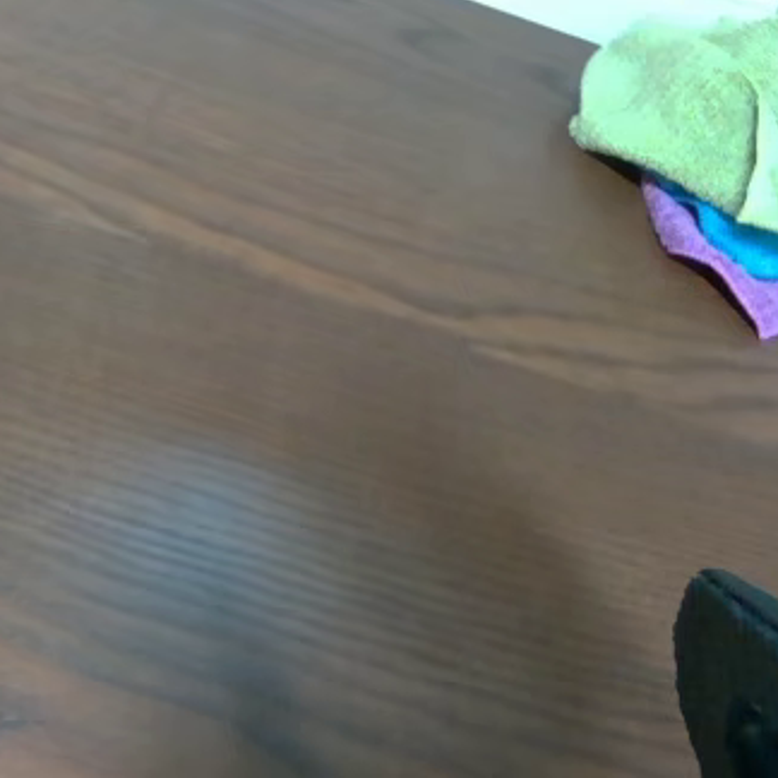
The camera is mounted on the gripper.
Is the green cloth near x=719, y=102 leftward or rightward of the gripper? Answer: right
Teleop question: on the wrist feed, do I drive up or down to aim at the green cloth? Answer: up
